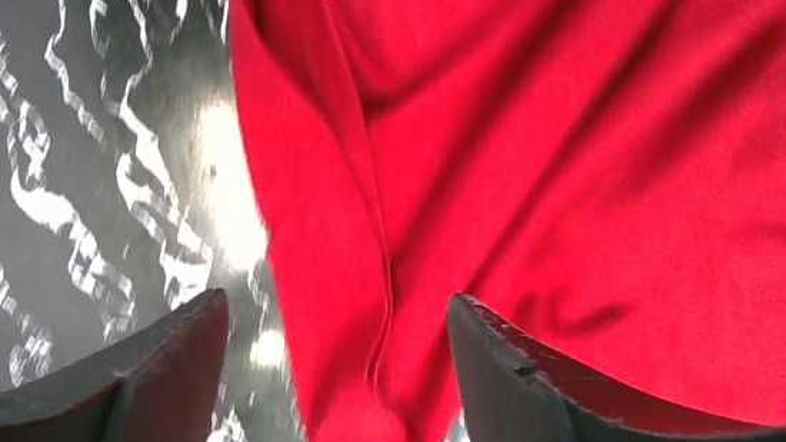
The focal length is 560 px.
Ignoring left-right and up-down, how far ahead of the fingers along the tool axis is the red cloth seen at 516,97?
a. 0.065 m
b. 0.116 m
b

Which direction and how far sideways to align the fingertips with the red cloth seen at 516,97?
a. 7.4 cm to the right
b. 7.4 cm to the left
a

